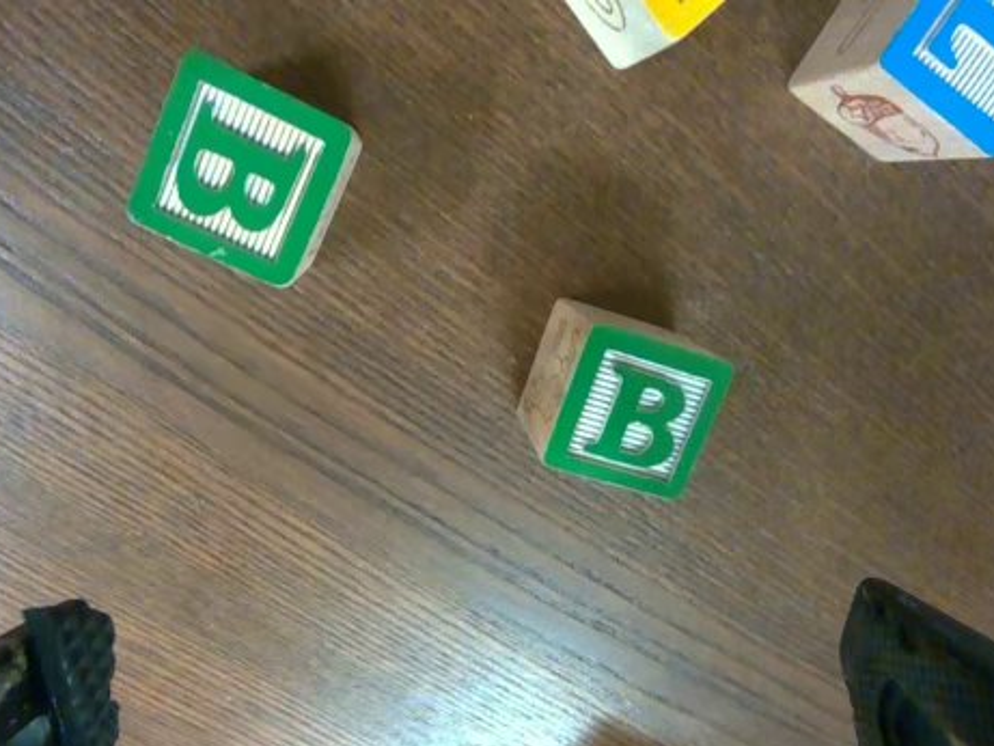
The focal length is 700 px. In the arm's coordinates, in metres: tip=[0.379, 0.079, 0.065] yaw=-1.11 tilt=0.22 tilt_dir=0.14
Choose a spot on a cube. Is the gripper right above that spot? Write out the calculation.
Cube: pixel (926, 74)
Where the gripper would land: (430, 456)
Offset right in the picture ≈ 0.085 m
Offset up in the picture ≈ 0.081 m
Picture right, in the arm's axes = (cos(yaw), sin(yaw)) = (cos(-1.11), sin(-1.11)) = (0.445, -0.896)
Picture up, in the arm's axes = (-sin(yaw), cos(yaw)) = (0.896, 0.445)
Move = offset right · picture right + offset up · picture up = 0.085 · (0.445, -0.896) + 0.081 · (0.896, 0.445) = (0.110, -0.040) m
New position = tip + move = (0.379, 0.079) + (0.110, -0.040) = (0.489, 0.039) m
Length of the move = √(0.110² + (-0.040)²) = 0.117 m
Lined up (within 0.02 m)? 0.117 ≥ 0.02, so no
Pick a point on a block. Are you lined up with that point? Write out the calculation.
Block: pixel (624, 391)
Where the gripper would land: (430, 456)
Offset right in the picture ≈ 0.036 m
Offset up in the picture ≈ 0.023 m
Picture right, in the arm's axes = (cos(yaw), sin(yaw)) = (cos(-1.11), sin(-1.11)) = (0.445, -0.896)
Picture up, in the arm's axes = (-sin(yaw), cos(yaw)) = (0.896, 0.445)
Move = offset right · picture right + offset up · picture up = 0.036 · (0.445, -0.896) + 0.023 · (0.896, 0.445) = (0.037, -0.022) m
New position = tip + move = (0.379, 0.079) + (0.037, -0.022) = (0.416, 0.057) m
Length of the move = √(0.037² + (-0.022)²) = 0.043 m
Lined up (within 0.02 m)? 0.043 ≥ 0.02, so no
